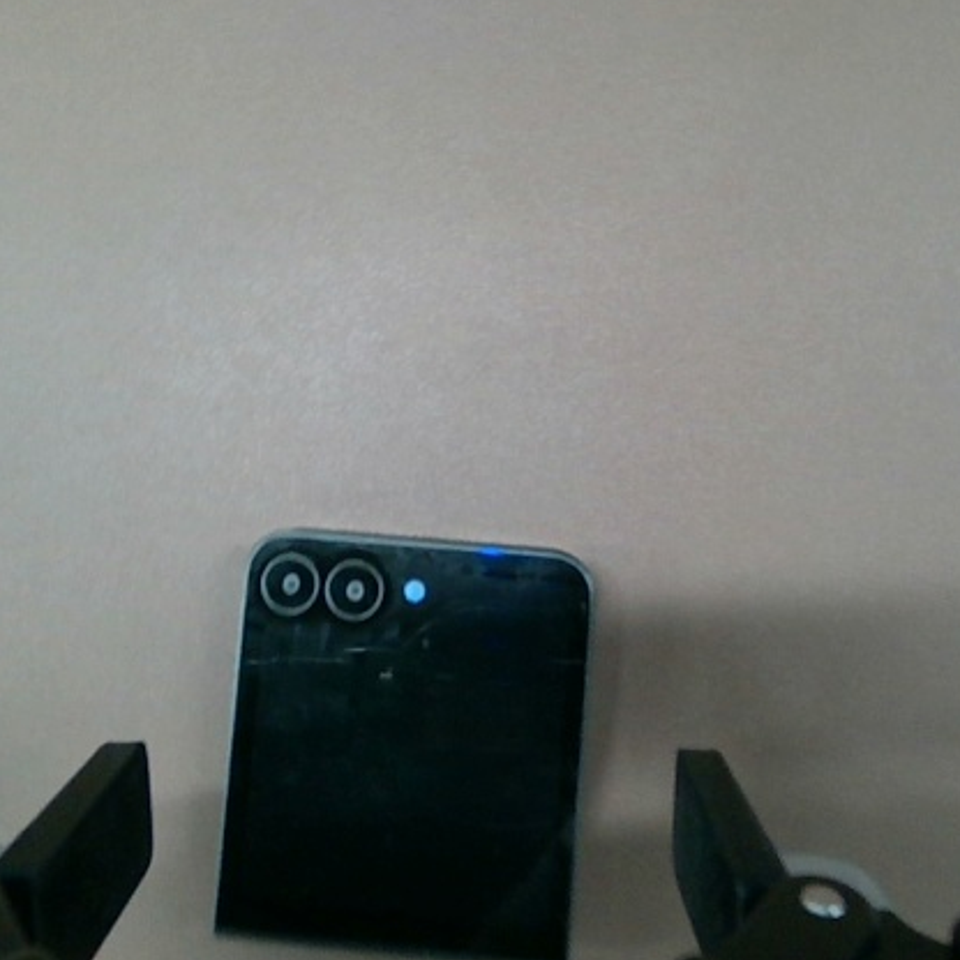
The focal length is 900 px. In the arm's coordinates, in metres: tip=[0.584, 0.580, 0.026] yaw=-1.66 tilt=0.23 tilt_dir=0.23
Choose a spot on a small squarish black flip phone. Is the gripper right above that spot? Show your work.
Small squarish black flip phone: pixel (402, 765)
Spot straight below the gripper: (431, 749)
Error right in the picture ≈ -0.006 m
Error up in the picture ≈ -0.004 m
Picture right, in the arm's axes = (cos(yaw), sin(yaw)) = (cos(-1.66), sin(-1.66)) = (-0.089, -0.996)
Picture up, in the arm's axes = (-sin(yaw), cos(yaw)) = (0.996, -0.089)
Move = error right × picture right + error up × picture up = -0.006 × (-0.089, -0.996) + (-0.004) × (0.996, -0.089) = (-0.003, 0.006) m
New position = tip + move = (0.584, 0.580) + (-0.003, 0.006) = (0.581, 0.586) m
Length of the move = √((-0.003)² + 0.006²) = 0.007 m
Lined up (within 0.02 m)? 0.007 < 0.02, so yes
